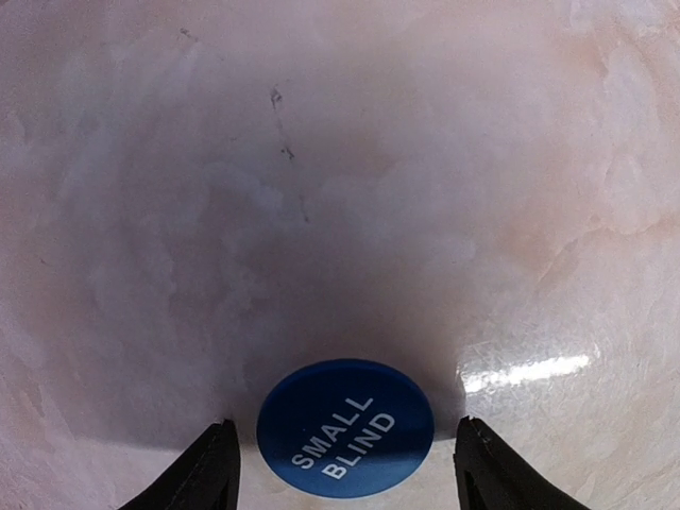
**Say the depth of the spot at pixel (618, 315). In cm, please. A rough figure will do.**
9cm

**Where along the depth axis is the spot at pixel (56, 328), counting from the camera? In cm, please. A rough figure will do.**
9cm

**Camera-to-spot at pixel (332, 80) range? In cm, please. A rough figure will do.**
8cm

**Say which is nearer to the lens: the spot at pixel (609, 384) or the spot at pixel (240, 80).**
The spot at pixel (240, 80)

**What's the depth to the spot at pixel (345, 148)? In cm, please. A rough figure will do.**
8cm

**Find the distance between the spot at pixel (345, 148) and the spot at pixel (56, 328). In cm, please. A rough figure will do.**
10cm

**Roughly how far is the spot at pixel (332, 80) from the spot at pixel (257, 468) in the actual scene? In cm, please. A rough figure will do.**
11cm

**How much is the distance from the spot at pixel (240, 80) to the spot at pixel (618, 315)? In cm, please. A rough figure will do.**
12cm

